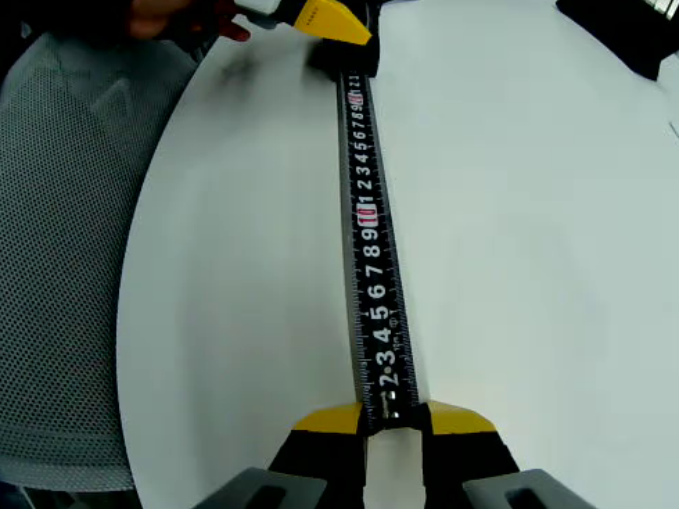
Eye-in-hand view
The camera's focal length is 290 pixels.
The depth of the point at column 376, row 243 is 136 millimetres.
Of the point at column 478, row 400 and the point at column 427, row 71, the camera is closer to the point at column 478, row 400.
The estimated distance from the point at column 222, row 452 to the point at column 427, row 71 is 303 millimetres.
